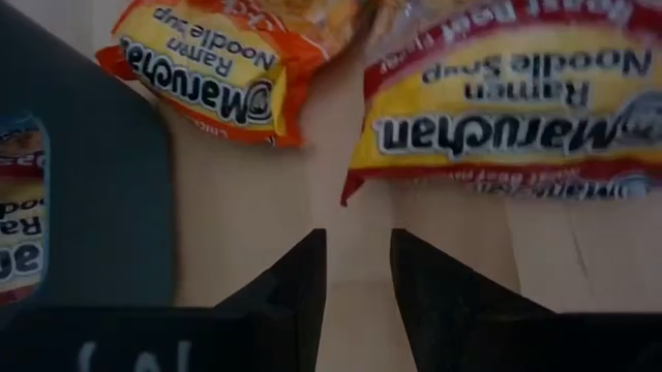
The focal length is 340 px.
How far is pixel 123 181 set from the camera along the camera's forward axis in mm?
148

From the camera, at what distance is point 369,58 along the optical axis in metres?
0.14

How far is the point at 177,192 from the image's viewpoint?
0.19 m

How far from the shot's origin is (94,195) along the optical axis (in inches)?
5.15

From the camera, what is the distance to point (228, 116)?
0.498 ft

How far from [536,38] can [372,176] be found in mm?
72

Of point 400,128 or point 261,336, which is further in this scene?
point 400,128

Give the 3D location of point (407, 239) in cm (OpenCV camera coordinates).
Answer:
(2.1, 1.4, 9.6)

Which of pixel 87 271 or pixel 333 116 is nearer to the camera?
pixel 87 271

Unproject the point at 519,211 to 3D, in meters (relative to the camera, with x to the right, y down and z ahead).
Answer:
(0.083, 0.010, 0.149)

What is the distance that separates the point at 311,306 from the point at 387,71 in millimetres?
96

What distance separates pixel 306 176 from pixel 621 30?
13.3 centimetres

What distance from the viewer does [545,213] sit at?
14.7cm

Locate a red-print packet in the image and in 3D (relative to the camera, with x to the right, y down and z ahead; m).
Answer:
(517, 98), at (0.062, -0.030, 0.112)

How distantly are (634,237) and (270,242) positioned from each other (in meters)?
0.16

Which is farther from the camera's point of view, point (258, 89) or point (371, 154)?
point (258, 89)

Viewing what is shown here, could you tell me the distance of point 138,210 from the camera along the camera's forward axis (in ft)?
0.51

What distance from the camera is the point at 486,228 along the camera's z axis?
0.15 metres
